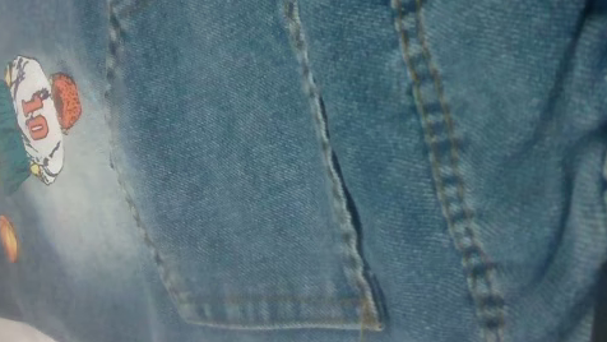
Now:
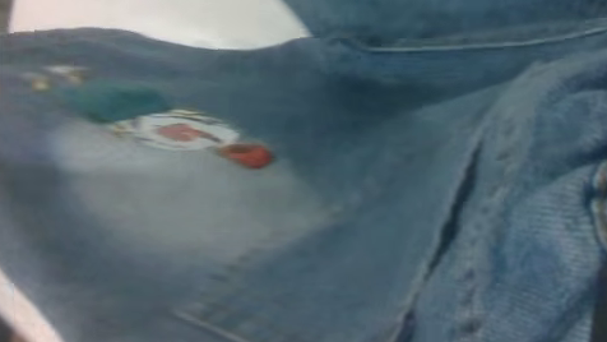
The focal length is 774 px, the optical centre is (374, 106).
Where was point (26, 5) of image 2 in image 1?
out of view
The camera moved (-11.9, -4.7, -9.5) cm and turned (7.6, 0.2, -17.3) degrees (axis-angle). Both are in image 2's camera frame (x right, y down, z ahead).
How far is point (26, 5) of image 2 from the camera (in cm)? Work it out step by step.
Same point in image 1: out of view, so can't triangulate
Estimated depth ≈ 82.6 cm
